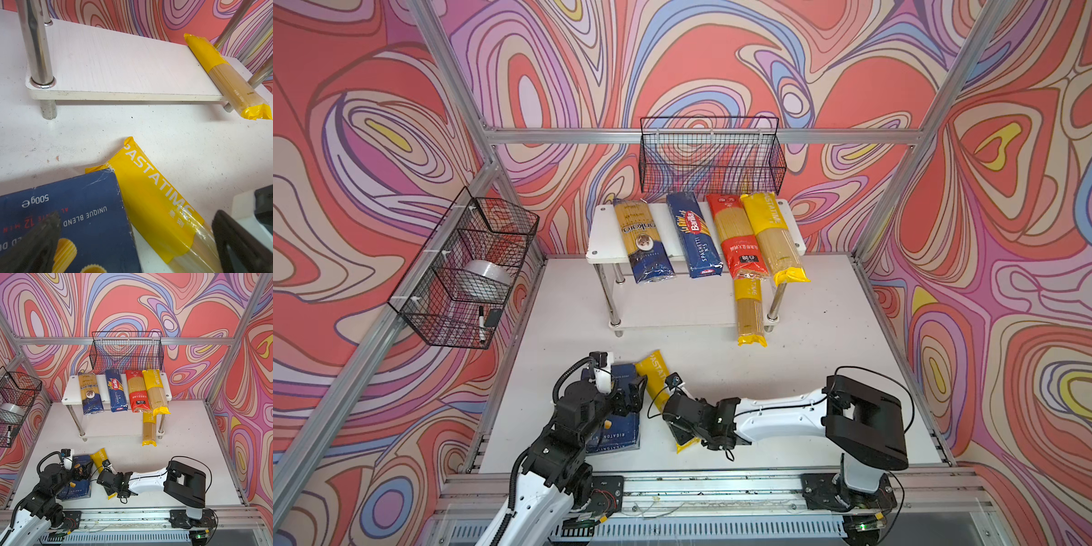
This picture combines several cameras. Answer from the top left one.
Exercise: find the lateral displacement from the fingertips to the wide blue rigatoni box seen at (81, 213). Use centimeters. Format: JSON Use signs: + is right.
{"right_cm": -4.6}
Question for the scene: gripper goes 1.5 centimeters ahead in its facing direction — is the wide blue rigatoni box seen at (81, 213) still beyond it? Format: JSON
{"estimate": true}
